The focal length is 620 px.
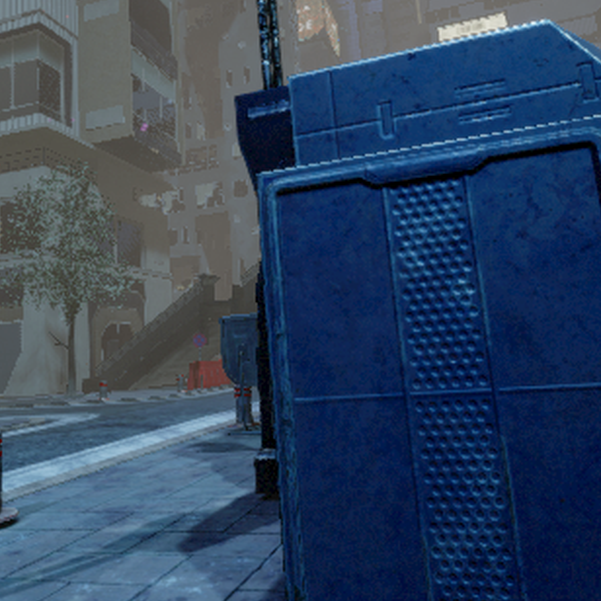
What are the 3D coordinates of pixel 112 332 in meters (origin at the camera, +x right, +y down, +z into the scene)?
(-9.78, 1.52, 31.96)

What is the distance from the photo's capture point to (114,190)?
108 feet

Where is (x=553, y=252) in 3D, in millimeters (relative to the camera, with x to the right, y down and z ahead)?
(772, -159, 1972)

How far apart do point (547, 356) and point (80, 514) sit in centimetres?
362

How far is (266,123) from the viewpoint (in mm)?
4733

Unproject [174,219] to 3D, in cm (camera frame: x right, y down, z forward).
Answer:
(-996, -651, 4790)

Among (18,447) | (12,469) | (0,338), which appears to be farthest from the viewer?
(0,338)

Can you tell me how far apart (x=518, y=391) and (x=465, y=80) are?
102 cm

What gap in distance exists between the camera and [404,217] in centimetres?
210

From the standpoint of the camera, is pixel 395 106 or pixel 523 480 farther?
pixel 395 106

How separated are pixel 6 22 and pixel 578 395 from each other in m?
33.4

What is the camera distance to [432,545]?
2.03m

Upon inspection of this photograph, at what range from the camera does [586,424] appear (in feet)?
6.33

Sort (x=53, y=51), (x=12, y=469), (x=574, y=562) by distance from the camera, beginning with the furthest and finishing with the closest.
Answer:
(x=53, y=51) → (x=12, y=469) → (x=574, y=562)

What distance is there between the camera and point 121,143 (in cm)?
3048

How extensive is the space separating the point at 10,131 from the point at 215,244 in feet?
82.2

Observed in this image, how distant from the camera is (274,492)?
14.6 feet

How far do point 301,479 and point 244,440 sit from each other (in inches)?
228

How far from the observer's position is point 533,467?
6.44 feet

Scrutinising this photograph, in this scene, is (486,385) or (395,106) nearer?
(486,385)

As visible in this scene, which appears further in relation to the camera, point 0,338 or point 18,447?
point 0,338

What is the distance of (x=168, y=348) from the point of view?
80.0 feet

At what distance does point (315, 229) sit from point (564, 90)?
0.92 metres
